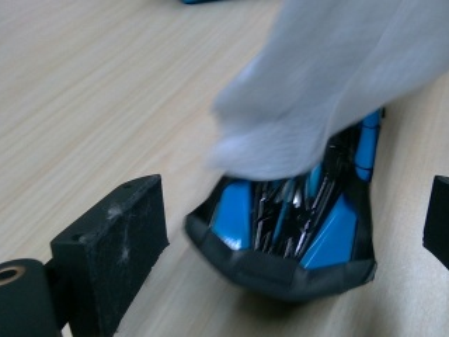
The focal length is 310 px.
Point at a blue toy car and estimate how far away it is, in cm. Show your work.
Location: (289, 228)
Endpoints: (287, 179), (337, 293)
Apparent size = sqrt((337 - 287)^2 + (293 - 179)^2) = 124 px
Real size ≈ 4.7 cm
Depth = focal length * real size / apparent size = 310 * 4.7 / 124 = 11.8 cm
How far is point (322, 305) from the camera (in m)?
0.123
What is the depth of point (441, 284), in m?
0.124
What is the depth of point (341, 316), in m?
0.120
